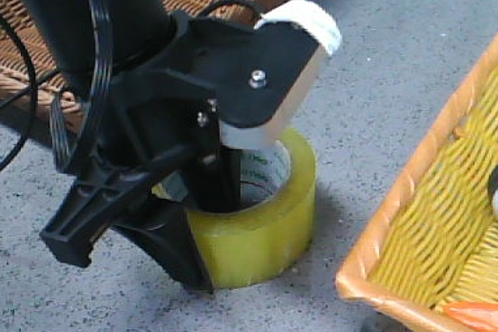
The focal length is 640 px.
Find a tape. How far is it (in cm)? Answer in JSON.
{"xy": [250, 245], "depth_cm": 35.4}
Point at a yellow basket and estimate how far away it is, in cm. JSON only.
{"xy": [433, 249], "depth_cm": 34.6}
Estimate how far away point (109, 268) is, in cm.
39.9
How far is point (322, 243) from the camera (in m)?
0.40
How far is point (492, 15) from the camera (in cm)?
56.4
